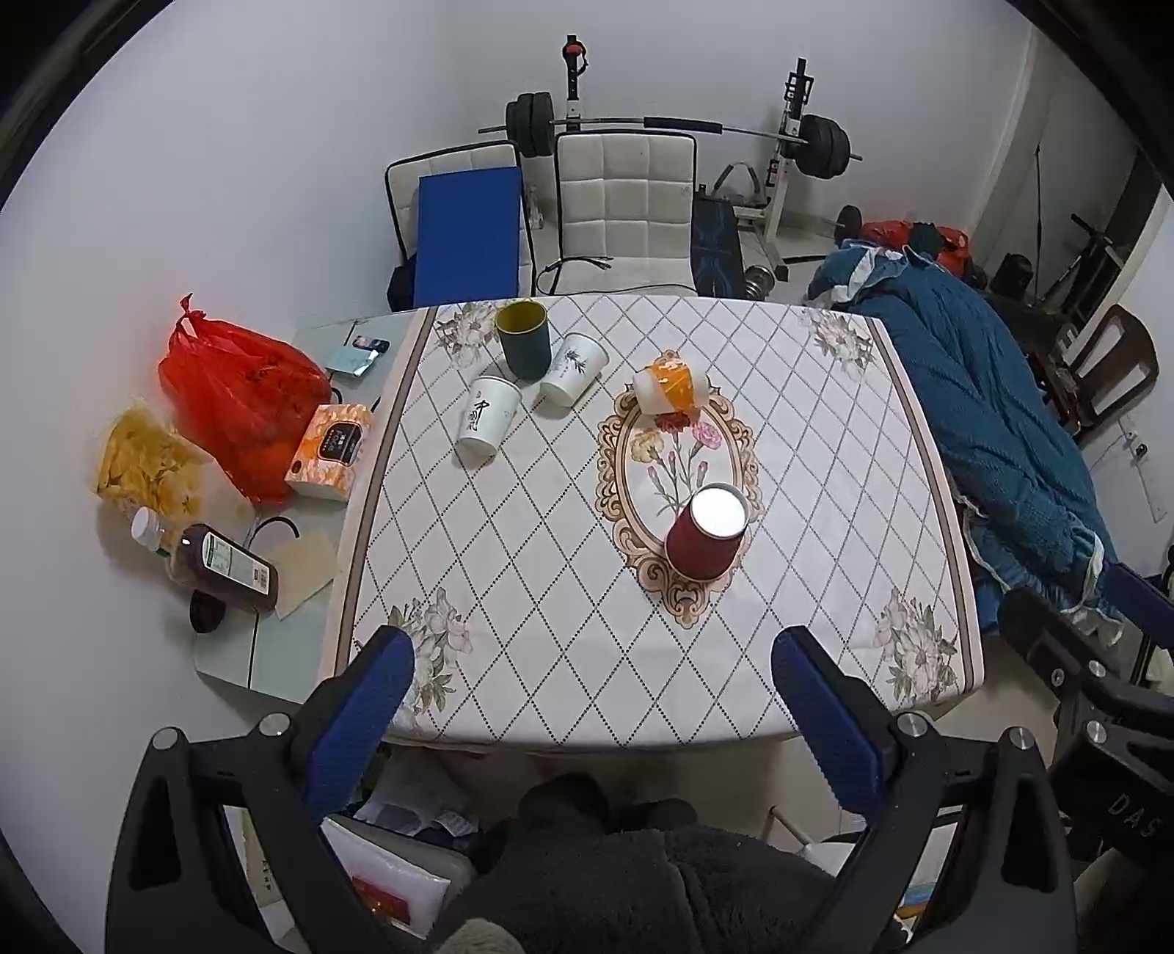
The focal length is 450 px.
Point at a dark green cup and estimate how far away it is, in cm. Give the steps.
Pixel: (522, 340)
Edge pixels: (502, 349), (548, 334)
Apparent size = sqrt((548 - 502)^2 + (349 - 334)^2) = 48 px
Actual size: about 6.7 cm
Distance from the camera = focal length * actual size / apparent size = 450 * 6.7 / 48 = 62.8 cm
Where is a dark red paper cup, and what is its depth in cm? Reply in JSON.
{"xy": [706, 539], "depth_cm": 42.7}
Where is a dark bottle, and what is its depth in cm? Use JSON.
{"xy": [224, 569], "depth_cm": 39.8}
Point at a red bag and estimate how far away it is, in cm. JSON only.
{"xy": [234, 388], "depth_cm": 47.0}
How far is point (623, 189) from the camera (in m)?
1.081
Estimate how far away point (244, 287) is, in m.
0.568
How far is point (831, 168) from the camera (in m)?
1.396
